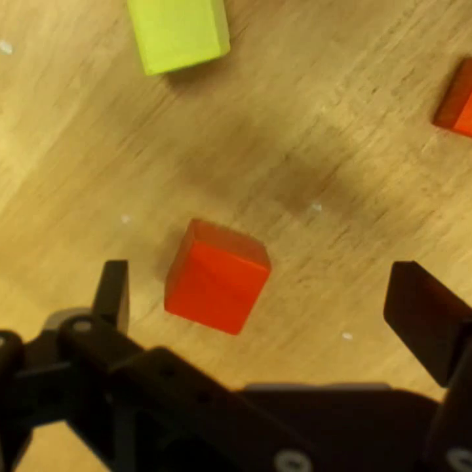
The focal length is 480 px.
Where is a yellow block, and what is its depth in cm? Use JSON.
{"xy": [181, 30], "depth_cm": 16.6}
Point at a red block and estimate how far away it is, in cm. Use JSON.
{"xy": [219, 271], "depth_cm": 20.3}
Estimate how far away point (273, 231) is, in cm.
22.5
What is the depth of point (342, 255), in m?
0.229
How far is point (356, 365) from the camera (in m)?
0.252
